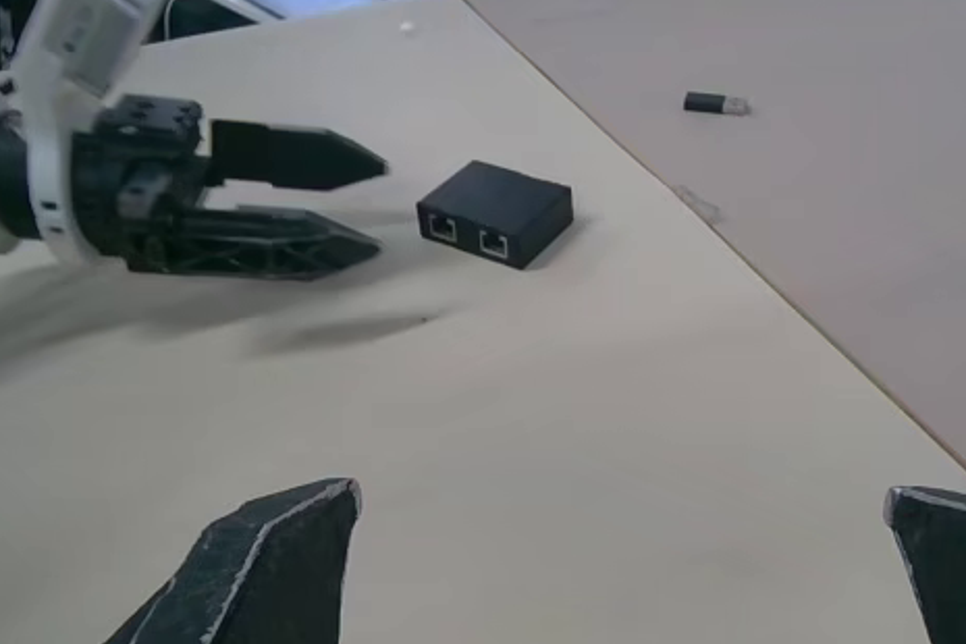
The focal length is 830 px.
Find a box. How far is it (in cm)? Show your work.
Location: (495, 212)
Edges: (431, 191), (561, 234)
Size in pixels = sqrt((561 - 431)**2 + (234 - 191)**2) = 137 px
Physical size ~ 6.0 cm
Depth = focal length * physical size / size in pixels = 830 * 6.0 / 137 = 36.4 cm
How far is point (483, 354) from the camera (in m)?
0.308
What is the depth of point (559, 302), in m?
0.330
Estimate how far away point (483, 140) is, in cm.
42.7
